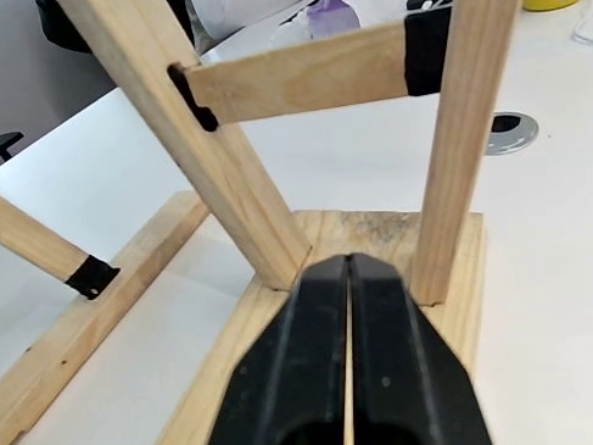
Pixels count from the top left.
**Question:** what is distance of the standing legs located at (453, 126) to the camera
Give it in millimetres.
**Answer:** 124 millimeters

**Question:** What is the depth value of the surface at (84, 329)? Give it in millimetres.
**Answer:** 269 millimeters

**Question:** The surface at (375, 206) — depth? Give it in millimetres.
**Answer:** 281 millimeters

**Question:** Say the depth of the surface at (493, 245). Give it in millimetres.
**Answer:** 215 millimeters

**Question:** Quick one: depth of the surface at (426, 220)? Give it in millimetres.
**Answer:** 150 millimeters

